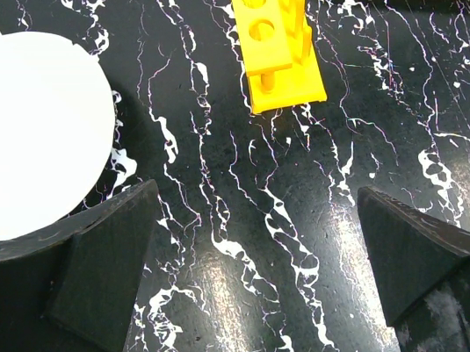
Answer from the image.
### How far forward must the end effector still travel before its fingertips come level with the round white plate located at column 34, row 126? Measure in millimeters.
~164 millimetres.

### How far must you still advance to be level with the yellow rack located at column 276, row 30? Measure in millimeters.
~175 millimetres.

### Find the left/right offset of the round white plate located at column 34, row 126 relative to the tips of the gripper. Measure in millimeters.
Left by 240 millimetres.

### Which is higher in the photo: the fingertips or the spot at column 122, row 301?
The fingertips.

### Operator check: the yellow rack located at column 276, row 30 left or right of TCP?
Right.

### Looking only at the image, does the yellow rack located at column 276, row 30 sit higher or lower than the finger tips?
Higher.

